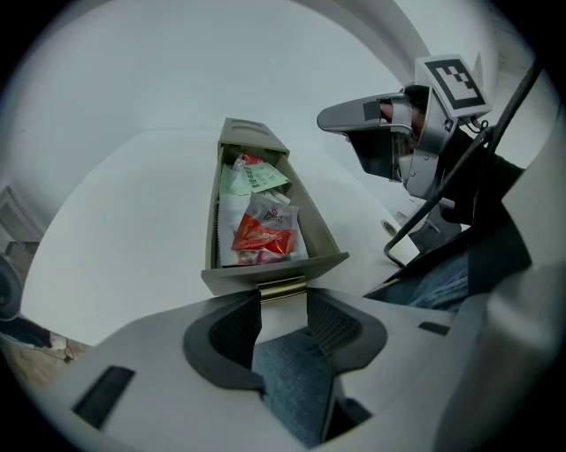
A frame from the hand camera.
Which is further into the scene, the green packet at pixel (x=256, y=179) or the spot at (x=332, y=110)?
The green packet at pixel (x=256, y=179).
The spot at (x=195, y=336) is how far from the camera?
1.7 inches.
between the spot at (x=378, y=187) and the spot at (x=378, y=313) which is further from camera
The spot at (x=378, y=187).
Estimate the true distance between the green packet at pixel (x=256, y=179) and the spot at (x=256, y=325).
6.8 inches.
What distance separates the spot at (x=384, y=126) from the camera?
3.7 inches.
